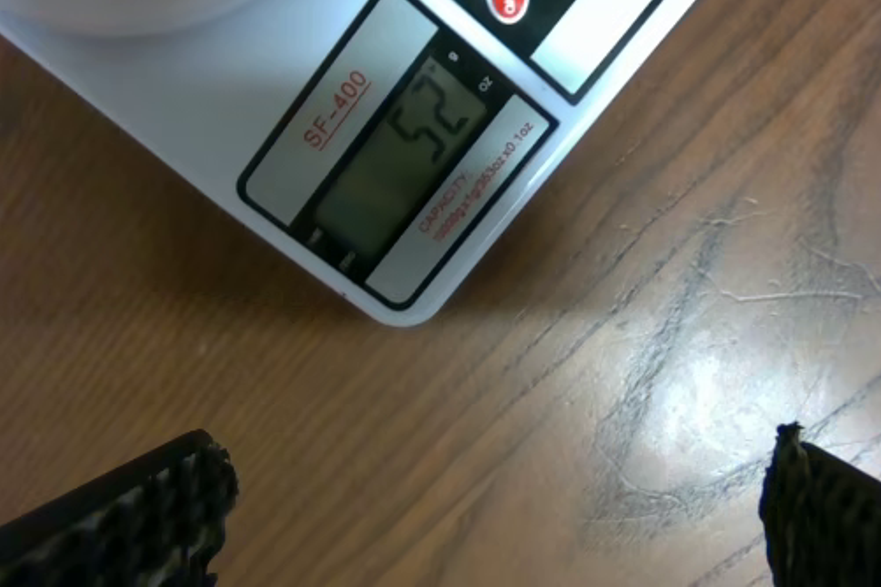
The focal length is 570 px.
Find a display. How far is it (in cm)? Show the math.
Position in the image: (387, 180)
Endpoints: (343, 241), (459, 82)
Size in pixels = √((459 - 343)² + (241 - 82)²) = 197 px
True size ≈ 5.2 cm
Distance = focal length · true size / size in pixels = 570 · 5.2 / 197 = 15.0 cm
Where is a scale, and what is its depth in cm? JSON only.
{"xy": [371, 109], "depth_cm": 14.6}
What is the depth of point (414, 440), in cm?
18.3
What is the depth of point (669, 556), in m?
0.188
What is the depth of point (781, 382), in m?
0.177
